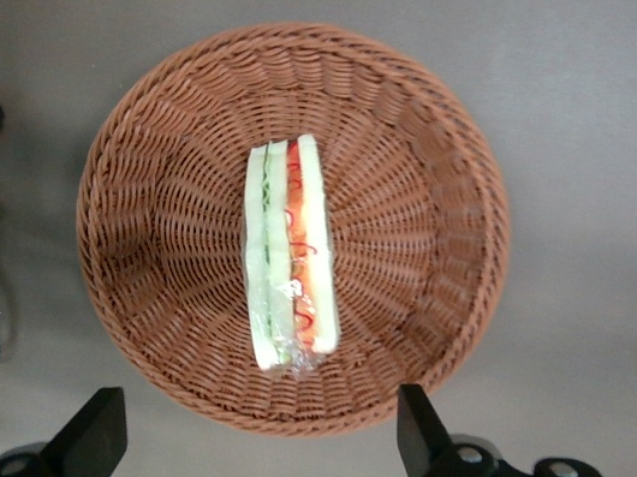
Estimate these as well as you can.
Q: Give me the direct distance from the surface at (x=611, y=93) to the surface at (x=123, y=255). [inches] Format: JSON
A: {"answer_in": 14.7}
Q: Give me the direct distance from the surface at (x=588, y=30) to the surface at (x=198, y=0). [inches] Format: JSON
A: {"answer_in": 10.7}
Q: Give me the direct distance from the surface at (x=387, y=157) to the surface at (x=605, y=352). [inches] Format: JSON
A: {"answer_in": 10.0}
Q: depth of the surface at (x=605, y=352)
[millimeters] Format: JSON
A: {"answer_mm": 391}
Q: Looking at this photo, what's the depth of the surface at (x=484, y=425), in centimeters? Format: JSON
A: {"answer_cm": 41.5}
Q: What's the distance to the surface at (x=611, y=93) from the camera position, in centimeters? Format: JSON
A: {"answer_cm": 33.3}
